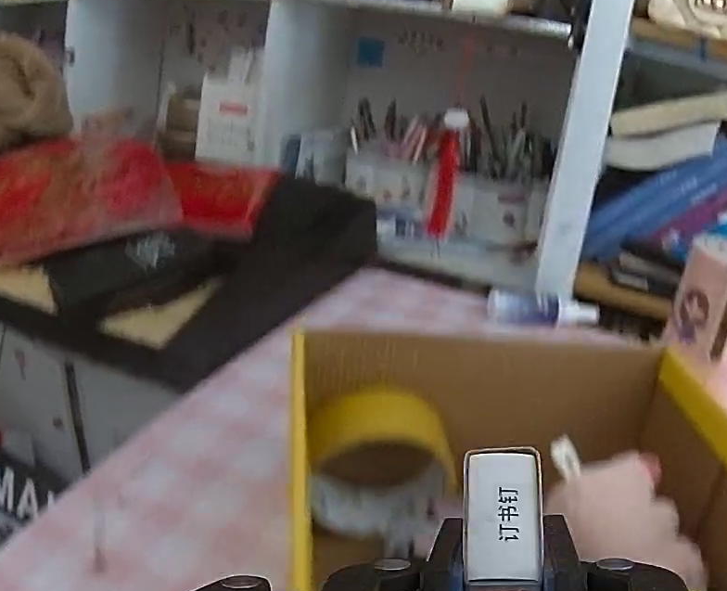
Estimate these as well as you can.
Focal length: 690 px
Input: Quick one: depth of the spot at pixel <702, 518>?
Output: 339 mm
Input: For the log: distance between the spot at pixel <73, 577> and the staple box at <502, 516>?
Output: 315 mm
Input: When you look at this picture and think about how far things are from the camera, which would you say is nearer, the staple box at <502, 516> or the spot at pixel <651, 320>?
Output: the staple box at <502, 516>
